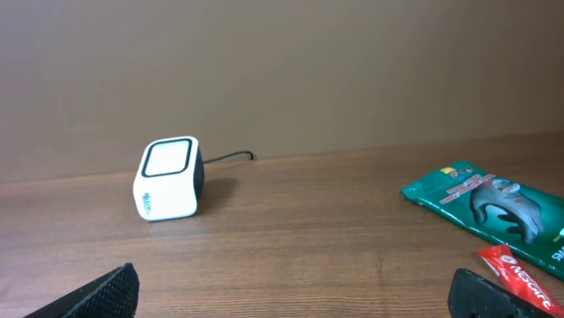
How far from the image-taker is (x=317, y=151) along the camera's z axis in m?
0.638

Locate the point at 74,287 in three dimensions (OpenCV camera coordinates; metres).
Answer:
(-0.244, 0.151, 0.384)

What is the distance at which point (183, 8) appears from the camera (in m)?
0.541

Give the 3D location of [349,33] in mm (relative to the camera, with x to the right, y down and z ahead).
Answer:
(113, -211, 541)

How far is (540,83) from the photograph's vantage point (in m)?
0.553

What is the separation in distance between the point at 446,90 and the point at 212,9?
429 mm

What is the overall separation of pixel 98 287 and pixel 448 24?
0.606 m

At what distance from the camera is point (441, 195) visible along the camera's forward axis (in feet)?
1.376

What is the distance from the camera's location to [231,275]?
364 millimetres

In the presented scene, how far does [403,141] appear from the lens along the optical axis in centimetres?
61.6

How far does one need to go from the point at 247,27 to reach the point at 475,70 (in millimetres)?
402

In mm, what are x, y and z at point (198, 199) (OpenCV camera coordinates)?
(-128, 63, 504)

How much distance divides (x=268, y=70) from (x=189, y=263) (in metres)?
0.349

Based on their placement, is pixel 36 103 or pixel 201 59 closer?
pixel 201 59

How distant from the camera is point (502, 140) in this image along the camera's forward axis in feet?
1.908

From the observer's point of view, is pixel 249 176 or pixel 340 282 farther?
pixel 249 176

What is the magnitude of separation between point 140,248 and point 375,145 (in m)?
0.442

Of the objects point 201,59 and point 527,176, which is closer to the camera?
point 527,176

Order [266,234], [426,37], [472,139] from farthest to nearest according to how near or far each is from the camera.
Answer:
[472,139] > [426,37] > [266,234]

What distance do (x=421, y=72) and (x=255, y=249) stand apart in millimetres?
416

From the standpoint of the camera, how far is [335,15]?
0.530 m

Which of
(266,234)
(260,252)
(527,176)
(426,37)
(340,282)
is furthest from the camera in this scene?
(426,37)

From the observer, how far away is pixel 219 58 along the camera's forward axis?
1.881 feet
